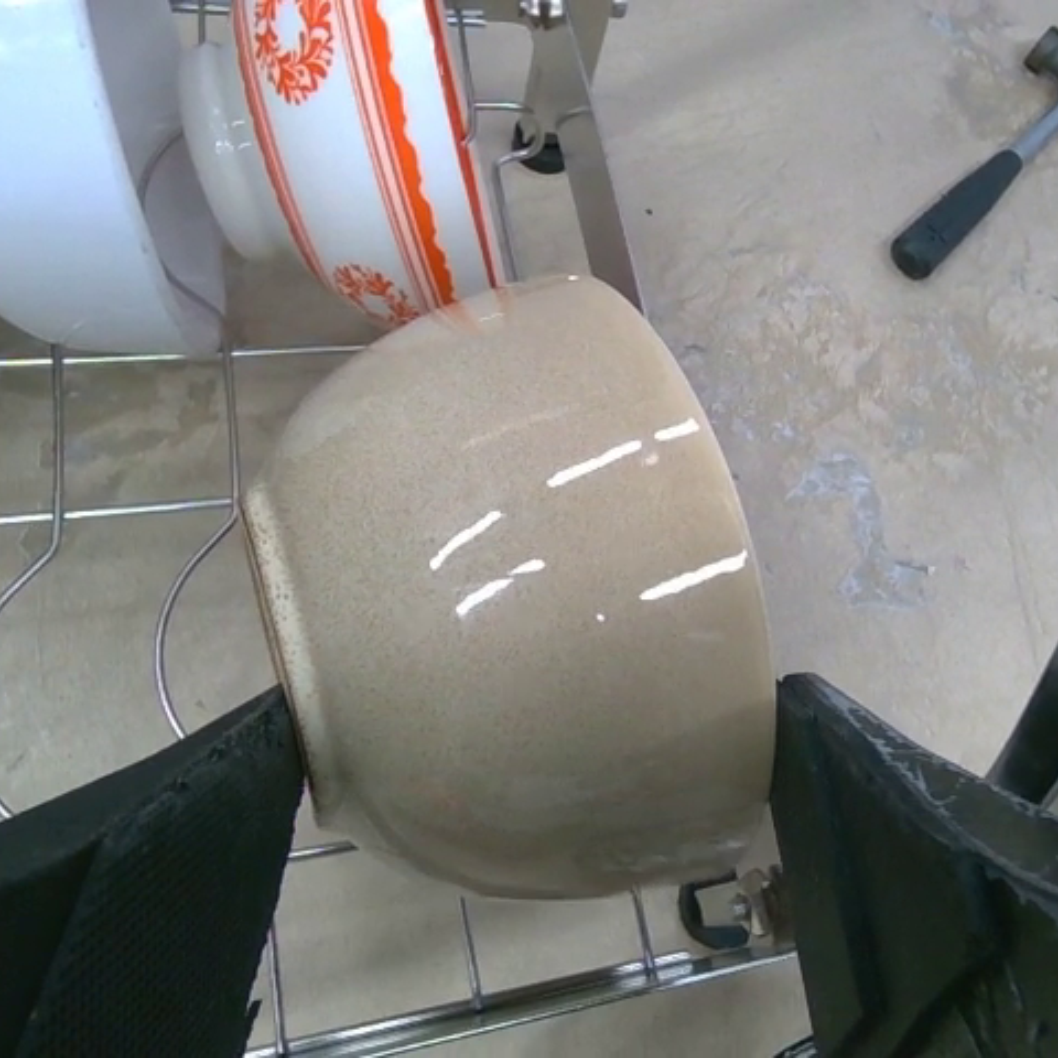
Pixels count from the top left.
> What's the z-distance of the glossy brown bowl near (503, 596) from the camera?
4.9 inches from the camera.
> I'd like to know the width of the glossy brown bowl near (503, 596).
Probably around 2.6 inches.
> How much distance separates the camera from the orange-patterned bowl near (349, 133)?
I'd say 7.1 inches.
> Compute the depth of the white bowl near (7, 155) in camera coordinates.
About 6.4 inches from the camera.
